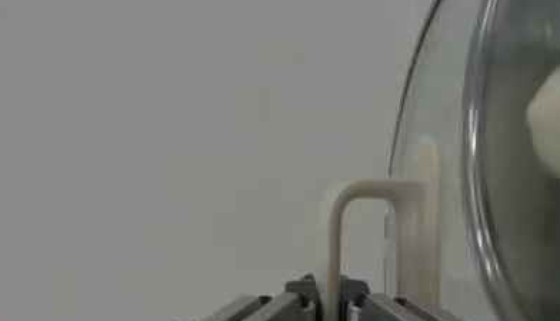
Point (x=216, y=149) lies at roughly 52 centimeters from the camera.
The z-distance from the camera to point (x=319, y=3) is 51 centimeters.
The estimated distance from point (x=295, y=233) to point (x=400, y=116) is 17 centimeters.
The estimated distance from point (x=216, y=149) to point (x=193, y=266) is 13 centimeters.
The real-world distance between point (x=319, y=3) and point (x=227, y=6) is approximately 10 centimeters.
